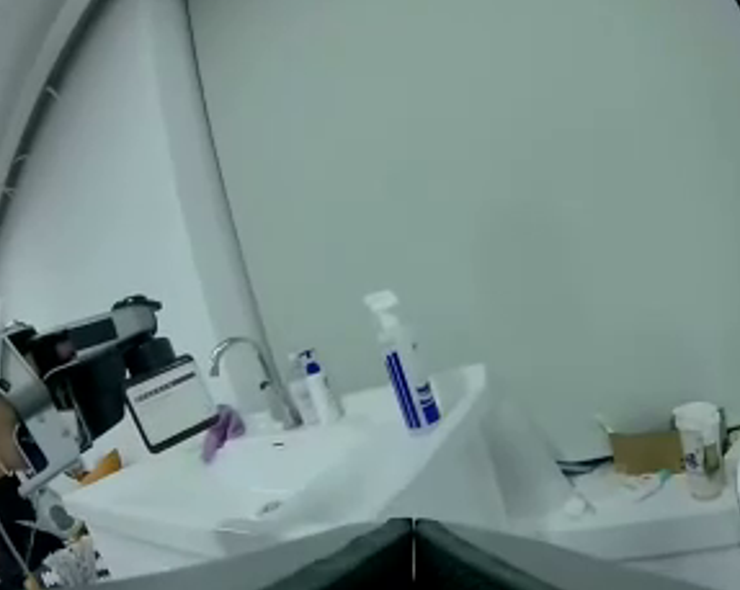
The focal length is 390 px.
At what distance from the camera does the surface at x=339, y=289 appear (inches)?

roughly 44.6 inches

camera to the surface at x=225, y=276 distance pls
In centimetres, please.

roughly 124.7 centimetres

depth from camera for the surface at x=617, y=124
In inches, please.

roughly 28.6 inches

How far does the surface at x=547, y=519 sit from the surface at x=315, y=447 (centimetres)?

roughly 53.9 centimetres

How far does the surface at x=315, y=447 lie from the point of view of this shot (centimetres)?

roughly 80.5 centimetres

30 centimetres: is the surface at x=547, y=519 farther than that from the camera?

yep

